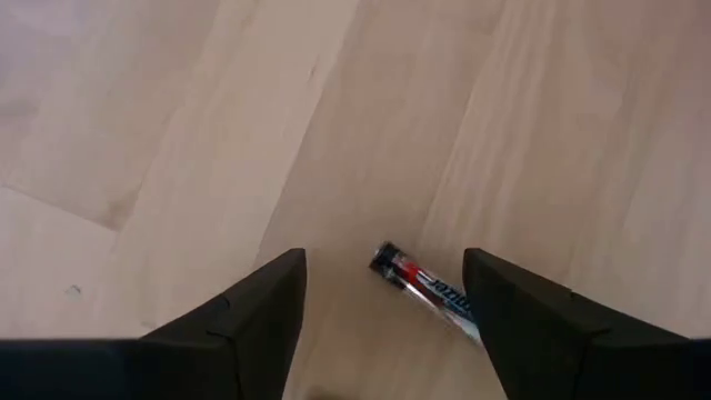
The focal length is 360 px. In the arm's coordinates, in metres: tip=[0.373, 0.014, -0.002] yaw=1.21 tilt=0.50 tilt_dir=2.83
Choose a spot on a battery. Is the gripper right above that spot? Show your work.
Battery: at (428, 291)
Going straight down, the gripper lands at: (390, 266)
Error right in the picture ≈ 0.012 m
Error up in the picture ≈ -0.008 m
Picture right, in the arm's axes = (cos(yaw), sin(yaw)) = (cos(1.21), sin(1.21)) = (0.353, 0.936)
Picture up, in the arm's axes = (-sin(yaw), cos(yaw)) = (-0.936, 0.353)
Move = error right × picture right + error up × picture up = 0.012 × (0.353, 0.936) + (-0.008) × (-0.936, 0.353) = (0.012, 0.008) m
Target = tip + move = (0.373, 0.014) + (0.012, 0.008) = (0.385, 0.022) m
Length of the move = √(0.012² + 0.008²) = 0.014 m
Lined up (within 0.02 m)? 0.014 < 0.02, so yes
